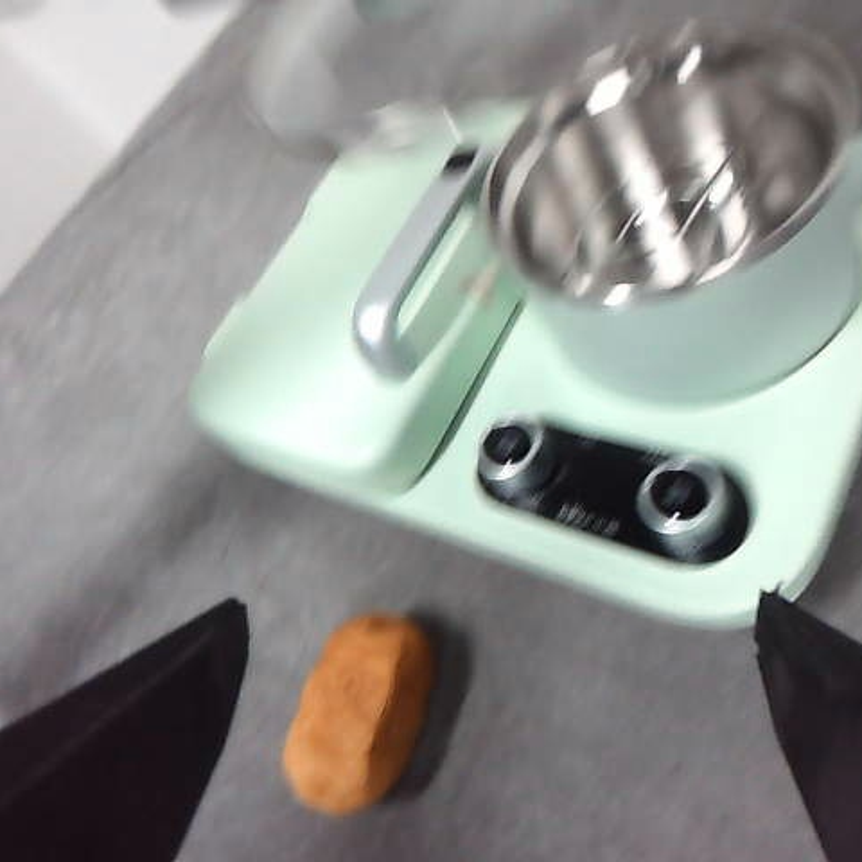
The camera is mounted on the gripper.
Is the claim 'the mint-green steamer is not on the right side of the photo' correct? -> yes
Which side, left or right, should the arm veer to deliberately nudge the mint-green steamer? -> left
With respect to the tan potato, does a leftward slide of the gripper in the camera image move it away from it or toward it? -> toward it
